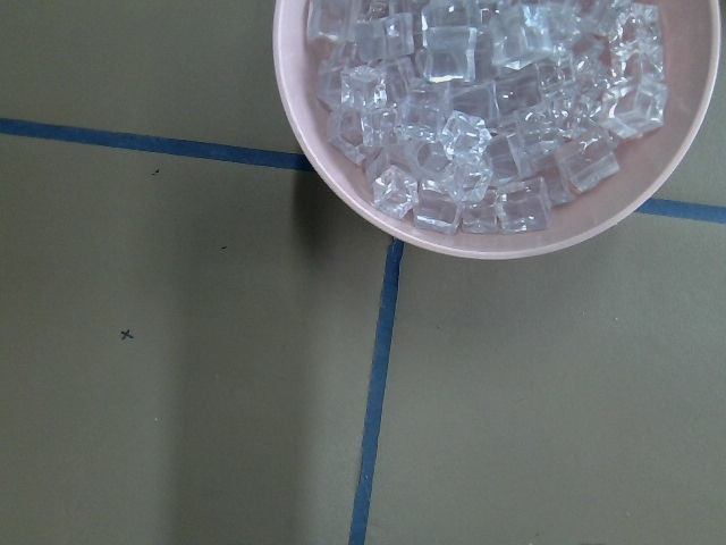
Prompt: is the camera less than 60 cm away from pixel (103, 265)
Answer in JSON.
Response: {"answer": true}

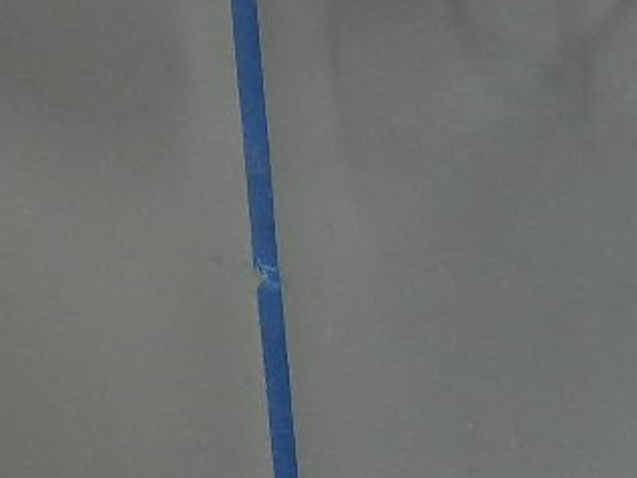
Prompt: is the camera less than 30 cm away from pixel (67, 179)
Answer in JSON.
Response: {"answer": false}

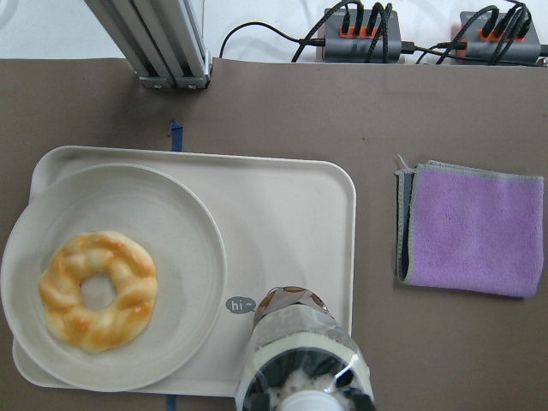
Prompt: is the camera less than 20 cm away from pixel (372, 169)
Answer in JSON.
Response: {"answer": false}

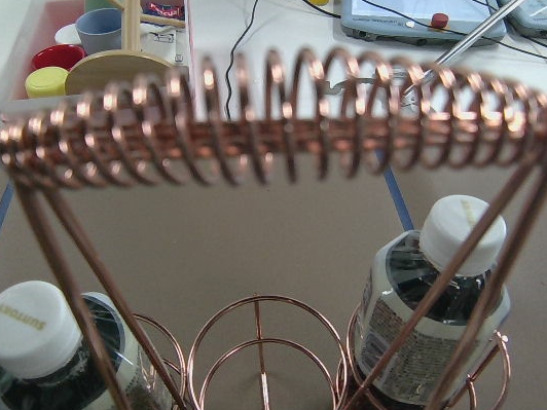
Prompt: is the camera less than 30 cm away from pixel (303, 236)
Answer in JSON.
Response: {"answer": false}

